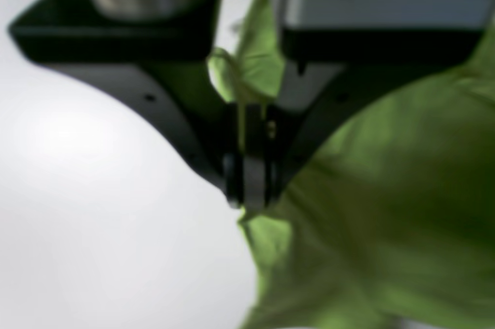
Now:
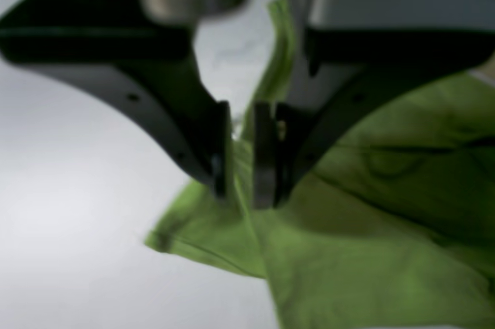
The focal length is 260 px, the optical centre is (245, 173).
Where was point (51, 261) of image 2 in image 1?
[95, 123]
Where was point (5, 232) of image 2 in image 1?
[57, 101]
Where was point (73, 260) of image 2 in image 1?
[111, 124]
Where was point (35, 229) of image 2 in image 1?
[81, 100]
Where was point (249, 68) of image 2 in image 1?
out of view
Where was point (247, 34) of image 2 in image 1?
out of view
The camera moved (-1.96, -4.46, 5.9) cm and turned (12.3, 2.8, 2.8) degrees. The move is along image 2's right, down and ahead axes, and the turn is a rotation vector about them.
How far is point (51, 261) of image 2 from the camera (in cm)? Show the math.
Match in image 1: (95, 123)
Lens distortion: small
Corrected for the turn = (95, 123) rotated by (-12.3, -2.8, -2.8) degrees = (79, 187)
Disparity in y = 187 - 261 = -74 px
Pixels from centre = 187 - 173 = 14 px
Depth = (focal length · move down - pixels from centre · move ahead) / disparity = (260 · (-4.46) - 14 · 5.9) / (-74) = (-1159.6 - 82.6) / (-74) = -1242.2 / (-74) = 16.8 cm
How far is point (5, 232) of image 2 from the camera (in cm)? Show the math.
Match in image 1: (57, 101)
Lens distortion: small
Corrected for the turn = (57, 101) rotated by (-12.3, -2.8, -2.8) degrees = (41, 166)
Disparity in y = 166 - 232 = -66 px
Pixels from centre = 166 - 173 = -7 px
Depth = (focal length · move down - pixels from centre · move ahead) / disparity = (260 · (-4.46) - (-7) · 5.9) / (-66) = (-1159.6 - (-41.3)) / (-66) = -1118.3 / (-66) = 16.9 cm
